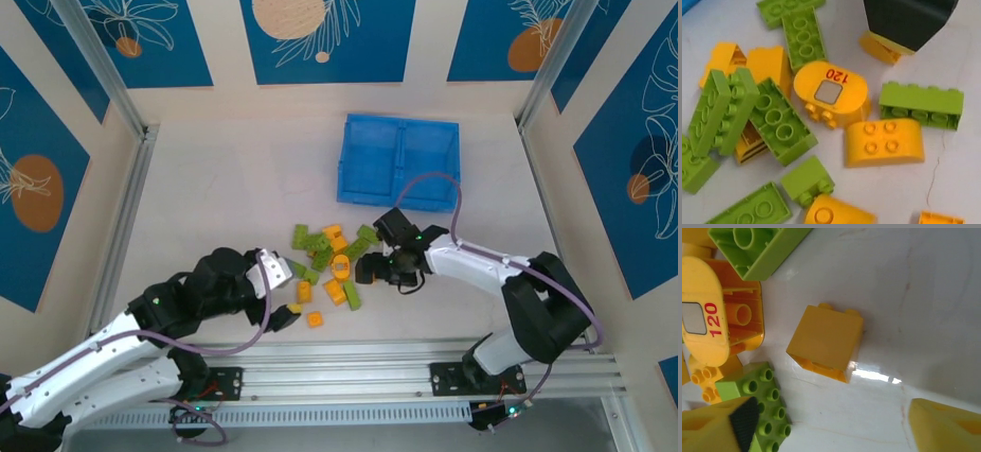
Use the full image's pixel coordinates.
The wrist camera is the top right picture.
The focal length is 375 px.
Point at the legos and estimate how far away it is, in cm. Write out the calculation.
Pixel: (801, 131)
Edges: (759, 134), (794, 109)
Size in the image = √((794 - 759)² + (134 - 109)²) = 43 px
Physical size ≈ 3.3 cm
Depth = focal length × physical size / size in the image = 375 × 3.3 / 43 = 28.8 cm
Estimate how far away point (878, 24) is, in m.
0.25
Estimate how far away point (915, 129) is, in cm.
29.4
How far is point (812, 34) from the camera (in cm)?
34.7
